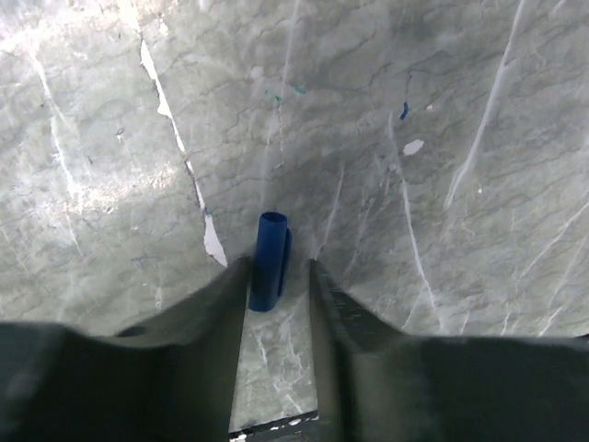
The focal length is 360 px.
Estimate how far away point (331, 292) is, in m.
0.106
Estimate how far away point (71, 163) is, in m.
0.126
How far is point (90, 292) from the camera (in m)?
0.149
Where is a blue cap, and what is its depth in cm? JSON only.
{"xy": [271, 239], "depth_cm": 13.9}
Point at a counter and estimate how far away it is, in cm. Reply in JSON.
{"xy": [414, 231], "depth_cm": 15.6}
